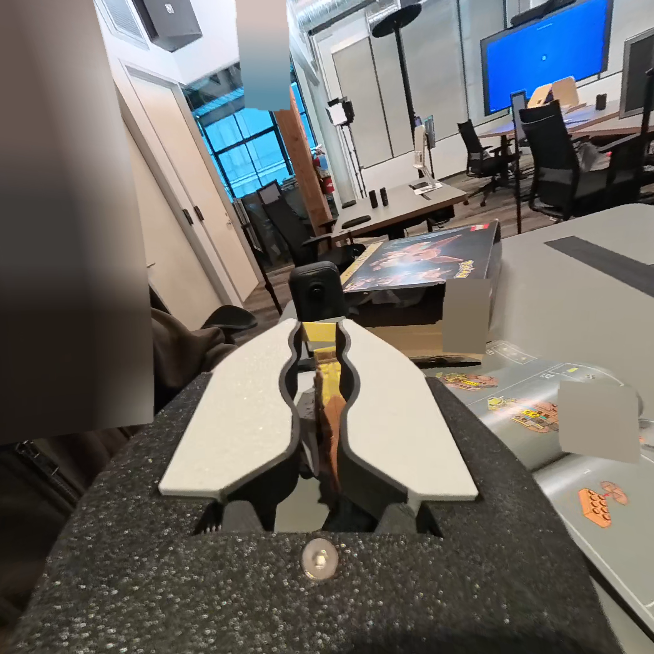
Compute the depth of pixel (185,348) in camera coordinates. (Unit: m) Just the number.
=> 0.42
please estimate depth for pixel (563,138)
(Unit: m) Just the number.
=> 1.79
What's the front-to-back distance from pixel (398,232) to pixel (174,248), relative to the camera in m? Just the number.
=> 0.99
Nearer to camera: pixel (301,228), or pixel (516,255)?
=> pixel (516,255)
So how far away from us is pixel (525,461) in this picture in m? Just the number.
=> 0.24
